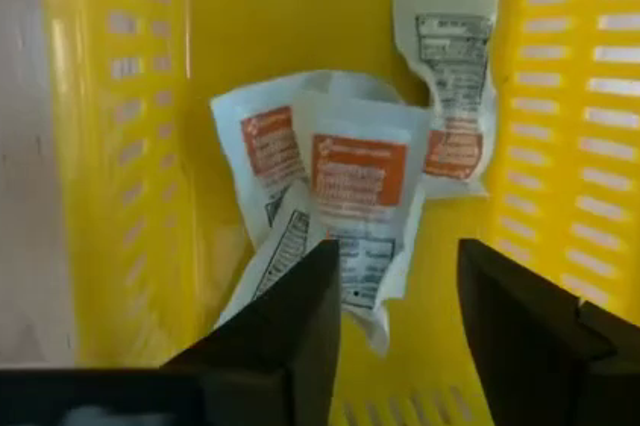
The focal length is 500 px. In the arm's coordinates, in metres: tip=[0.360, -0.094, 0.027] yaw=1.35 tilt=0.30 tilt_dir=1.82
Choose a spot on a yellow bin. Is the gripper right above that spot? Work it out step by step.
Yellow bin: at (205, 2)
Where the gripper would land: (404, 260)
Offset right in the picture ~ -0.042 m
Offset up in the picture ~ 0.058 m
Picture right, in the arm's axes = (cos(yaw), sin(yaw)) = (cos(1.35), sin(1.35)) = (0.219, 0.976)
Picture up, in the arm's axes = (-sin(yaw), cos(yaw)) = (-0.976, 0.219)
Move = offset right * picture right + offset up * picture up = -0.042 * (0.219, 0.976) + 0.058 * (-0.976, 0.219) = (-0.066, -0.028) m
Goal = tip + move = (0.360, -0.094) + (-0.066, -0.028) = (0.294, -0.122) m
Distance to move = sqrt((-0.066)**2 + (-0.028)**2) = 0.072 m
Lined up (within 0.02 m)? 0.072 >= 0.02, so no
